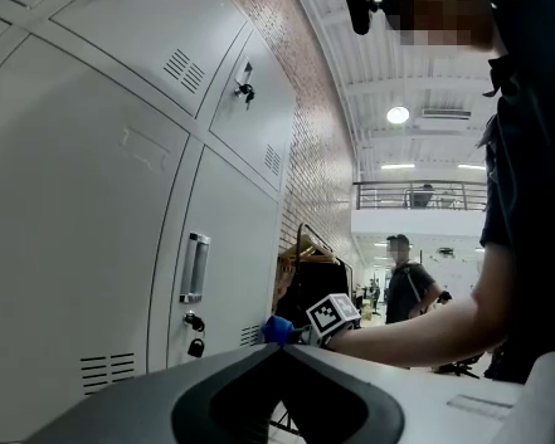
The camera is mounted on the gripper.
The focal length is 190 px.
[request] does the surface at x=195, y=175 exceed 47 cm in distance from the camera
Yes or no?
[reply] No.
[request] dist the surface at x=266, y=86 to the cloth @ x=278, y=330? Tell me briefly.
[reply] Looks like 64.3 cm.
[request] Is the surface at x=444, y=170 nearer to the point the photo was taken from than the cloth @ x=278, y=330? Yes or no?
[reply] No.
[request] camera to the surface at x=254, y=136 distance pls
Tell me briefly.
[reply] Close to 43.2 cm.
